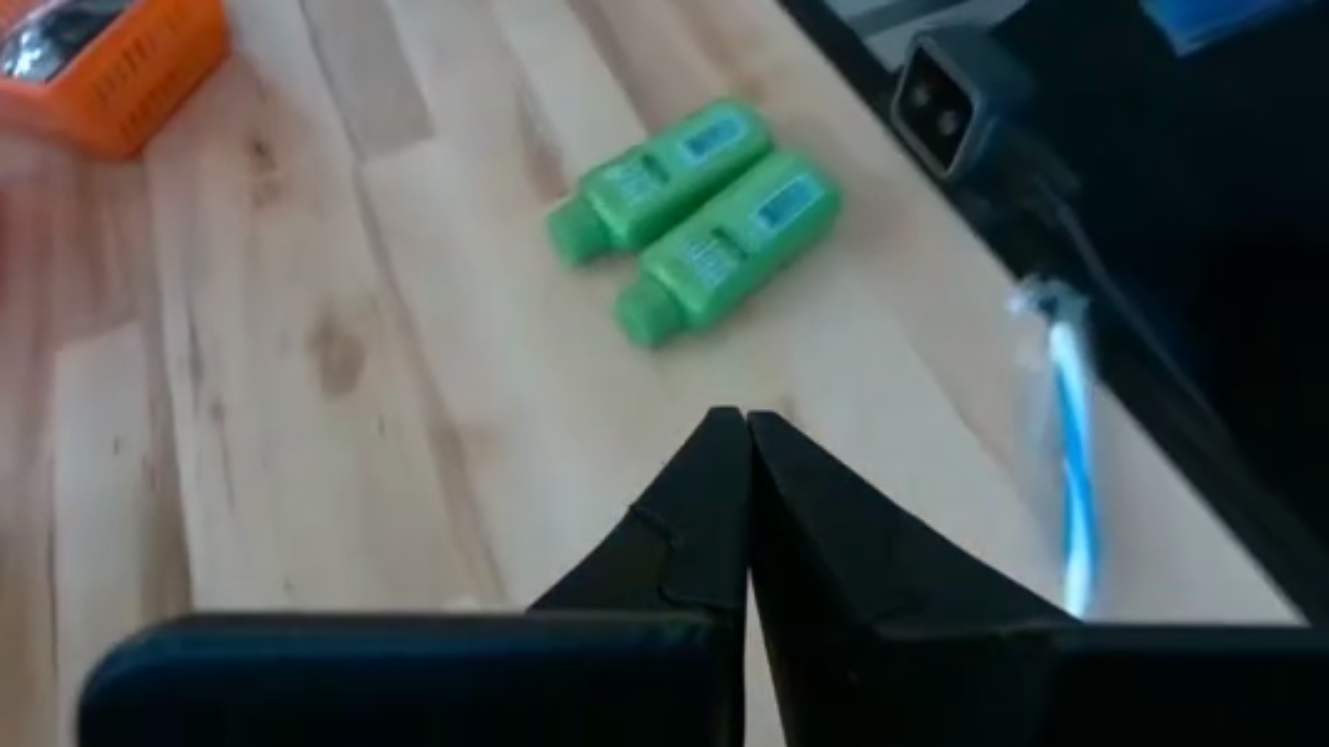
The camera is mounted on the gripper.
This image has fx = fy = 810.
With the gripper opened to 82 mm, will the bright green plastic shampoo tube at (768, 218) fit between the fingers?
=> yes
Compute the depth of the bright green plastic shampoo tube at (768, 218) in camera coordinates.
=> 312 mm
